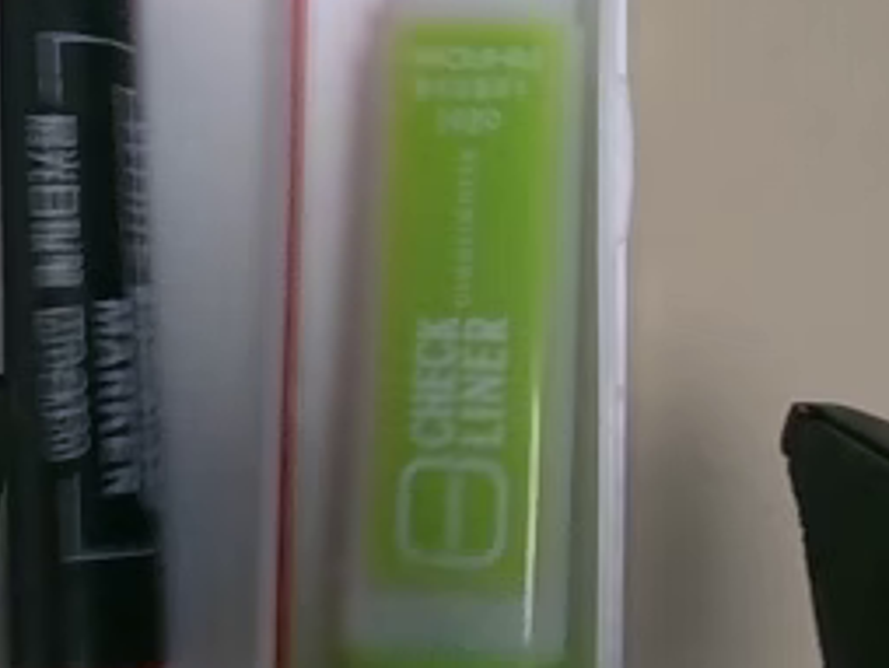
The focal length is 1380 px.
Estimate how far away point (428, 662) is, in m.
0.149
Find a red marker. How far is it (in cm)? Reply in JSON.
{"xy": [75, 145], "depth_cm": 15.9}
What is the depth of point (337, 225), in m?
0.163
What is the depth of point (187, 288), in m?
0.166
